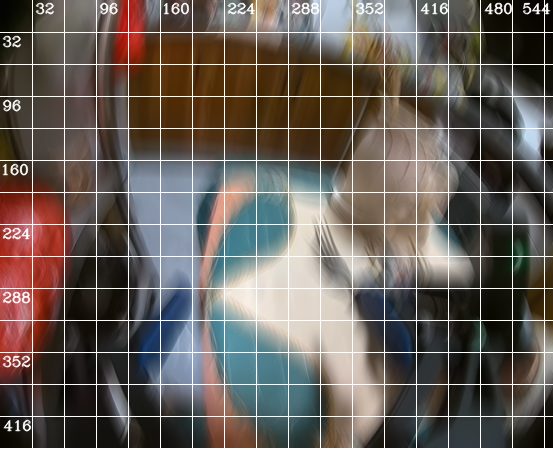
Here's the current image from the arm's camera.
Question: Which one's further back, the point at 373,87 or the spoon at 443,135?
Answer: point at 373,87

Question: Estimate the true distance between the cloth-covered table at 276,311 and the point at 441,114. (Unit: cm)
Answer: 81

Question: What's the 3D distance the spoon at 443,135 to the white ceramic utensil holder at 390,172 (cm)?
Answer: 17

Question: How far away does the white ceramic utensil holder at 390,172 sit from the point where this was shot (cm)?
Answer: 19

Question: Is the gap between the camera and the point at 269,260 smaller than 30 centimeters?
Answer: Yes.

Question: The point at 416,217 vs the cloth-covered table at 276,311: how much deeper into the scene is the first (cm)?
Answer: 8

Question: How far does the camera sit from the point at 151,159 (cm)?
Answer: 102

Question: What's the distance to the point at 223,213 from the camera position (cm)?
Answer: 23

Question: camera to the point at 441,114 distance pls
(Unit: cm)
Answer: 49

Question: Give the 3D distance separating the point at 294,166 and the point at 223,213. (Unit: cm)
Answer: 104

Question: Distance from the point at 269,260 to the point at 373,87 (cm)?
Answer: 107

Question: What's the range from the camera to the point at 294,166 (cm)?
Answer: 120

